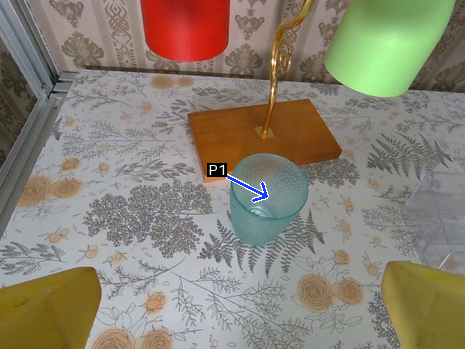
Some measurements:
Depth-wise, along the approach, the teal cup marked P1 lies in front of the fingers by twenty-three centimetres.
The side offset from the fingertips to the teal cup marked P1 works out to four centimetres to the right.
